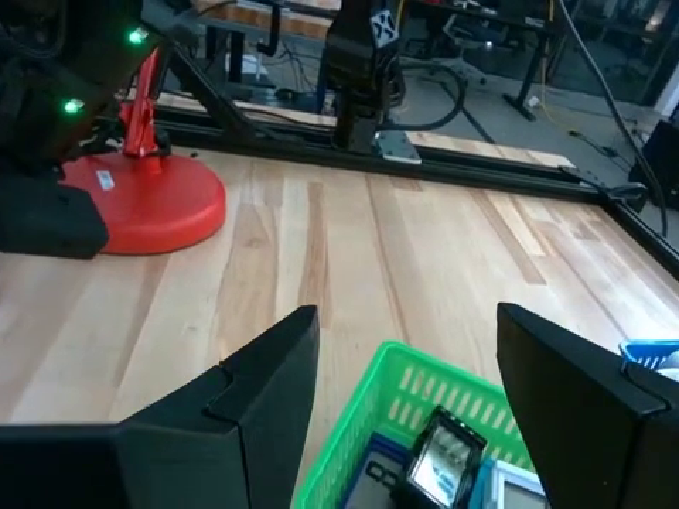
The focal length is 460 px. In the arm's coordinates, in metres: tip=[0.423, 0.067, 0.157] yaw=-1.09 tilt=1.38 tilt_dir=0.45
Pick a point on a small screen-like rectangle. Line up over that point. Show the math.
Small screen-like rectangle: pixel (440, 455)
Going straight down, the gripper lands: below the picture
Gap right in the picture ≈ 0.047 m
Gap up in the picture ≈ 0.066 m
Picture right, in the arm's axes = (cos(yaw), sin(yaw)) = (cos(-1.09), sin(-1.09)) = (0.462, -0.887)
Picture up, in the arm's axes = (-sin(yaw), cos(yaw)) = (0.887, 0.462)
Move = gap right × picture right + gap up × picture up = 0.047 × (0.462, -0.887) + 0.066 × (0.887, 0.462) = (0.080, -0.011) m
Goal = tip + move = (0.423, 0.067) + (0.080, -0.011) = (0.503, 0.056) m
Distance to move = √(0.080² + (-0.011)²) = 0.081 m
Lined up to begin with (within 0.02 m)? 0.081 ≥ 0.02, so no
